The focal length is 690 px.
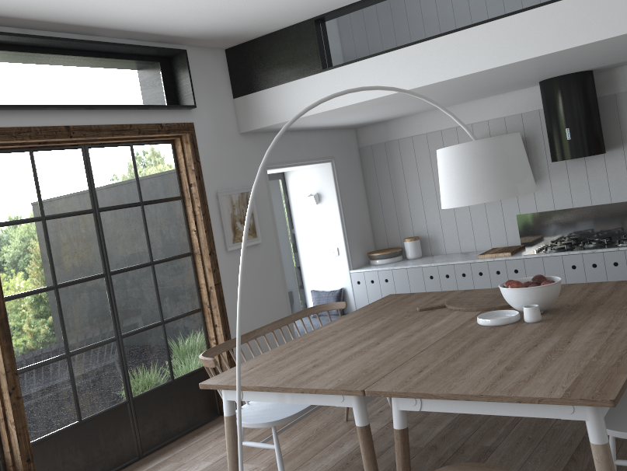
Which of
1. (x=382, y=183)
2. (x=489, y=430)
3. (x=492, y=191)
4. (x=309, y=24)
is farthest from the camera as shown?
(x=382, y=183)

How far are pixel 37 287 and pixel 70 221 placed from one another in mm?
482

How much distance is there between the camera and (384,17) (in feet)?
15.8

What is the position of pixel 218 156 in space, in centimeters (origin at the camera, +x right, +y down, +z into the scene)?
(-75, -62, 535)

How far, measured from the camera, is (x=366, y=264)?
704 cm

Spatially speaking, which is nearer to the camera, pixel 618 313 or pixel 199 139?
pixel 618 313

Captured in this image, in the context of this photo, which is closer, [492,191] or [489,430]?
[492,191]

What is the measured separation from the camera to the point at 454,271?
617 centimetres

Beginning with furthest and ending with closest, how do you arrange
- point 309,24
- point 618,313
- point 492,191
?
point 309,24, point 618,313, point 492,191

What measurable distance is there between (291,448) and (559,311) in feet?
6.08

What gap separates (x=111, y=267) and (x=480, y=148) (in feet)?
8.52

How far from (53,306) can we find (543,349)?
283 centimetres

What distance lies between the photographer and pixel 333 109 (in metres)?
5.12

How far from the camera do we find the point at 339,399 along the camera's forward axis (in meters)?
2.98

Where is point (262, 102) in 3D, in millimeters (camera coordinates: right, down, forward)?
(-404, -1057, 5406)

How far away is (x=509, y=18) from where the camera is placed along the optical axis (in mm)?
4289

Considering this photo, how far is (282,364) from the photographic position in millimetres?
3474

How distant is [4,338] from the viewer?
3715mm

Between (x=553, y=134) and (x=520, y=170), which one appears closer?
(x=520, y=170)

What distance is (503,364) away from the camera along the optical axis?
9.41 ft

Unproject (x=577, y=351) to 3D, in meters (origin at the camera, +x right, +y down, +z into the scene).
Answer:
(1.08, 0.47, 2.89)

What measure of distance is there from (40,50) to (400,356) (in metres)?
2.92

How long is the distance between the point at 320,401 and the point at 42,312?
199 centimetres
